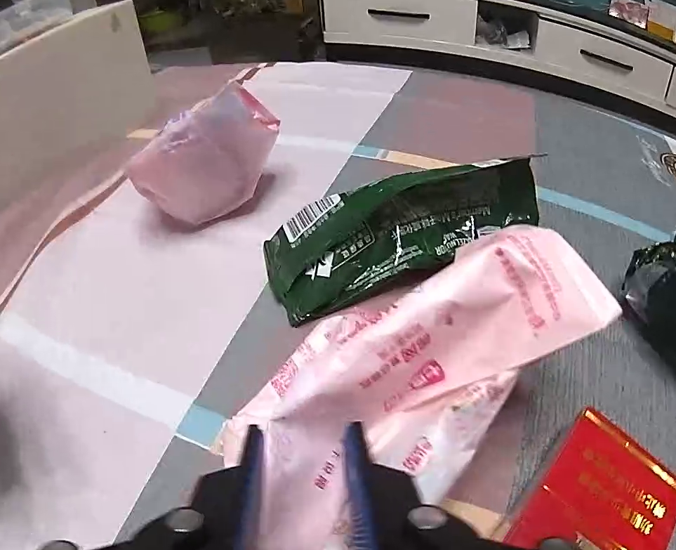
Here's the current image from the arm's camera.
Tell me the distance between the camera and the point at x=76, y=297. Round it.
Around 0.20 meters.
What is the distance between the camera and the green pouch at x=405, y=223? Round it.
0.19 meters from the camera.
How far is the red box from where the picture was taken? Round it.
The depth is 0.10 meters.
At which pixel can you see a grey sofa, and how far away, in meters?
I can't see the grey sofa here.
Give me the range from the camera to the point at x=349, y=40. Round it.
The depth is 1.60 meters.
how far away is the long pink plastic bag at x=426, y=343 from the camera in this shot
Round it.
Roughly 0.12 meters.
